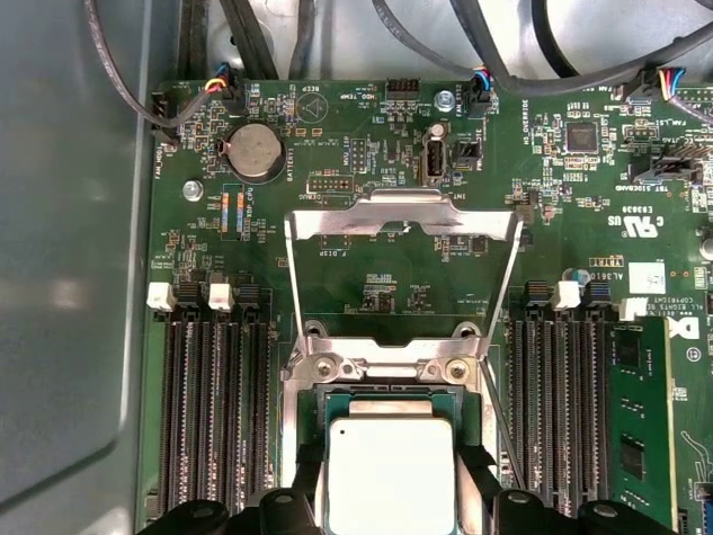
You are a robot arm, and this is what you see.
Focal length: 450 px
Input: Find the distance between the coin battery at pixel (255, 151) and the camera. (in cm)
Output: It's about 16.3 cm away.
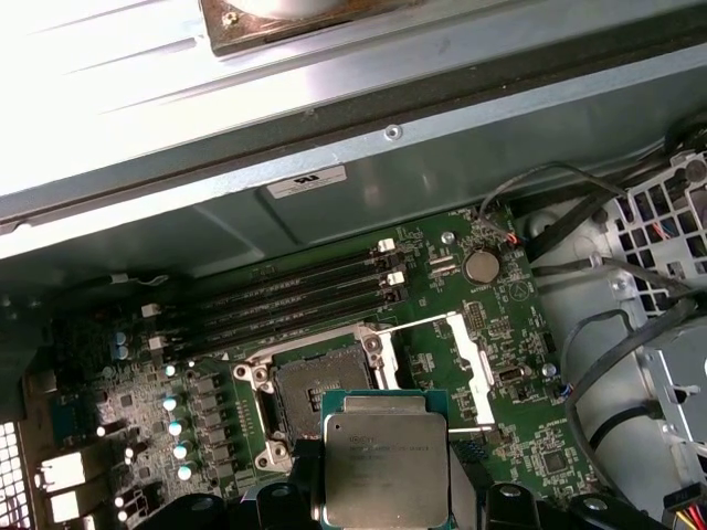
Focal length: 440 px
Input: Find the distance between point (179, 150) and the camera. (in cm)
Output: It's about 13.1 cm away.
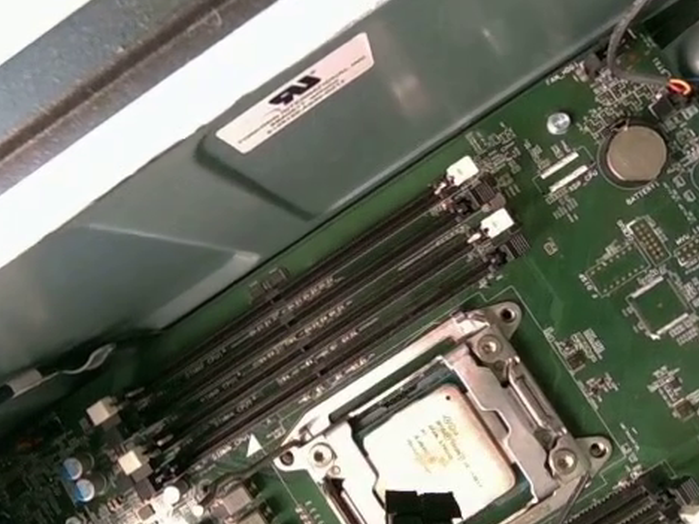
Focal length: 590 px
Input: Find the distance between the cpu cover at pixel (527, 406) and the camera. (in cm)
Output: It's about 19.7 cm away.
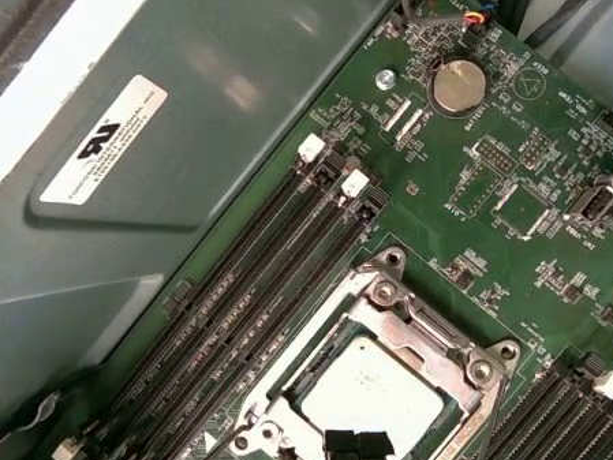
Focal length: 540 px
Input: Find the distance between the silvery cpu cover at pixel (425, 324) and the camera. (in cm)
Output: It's about 20.0 cm away.
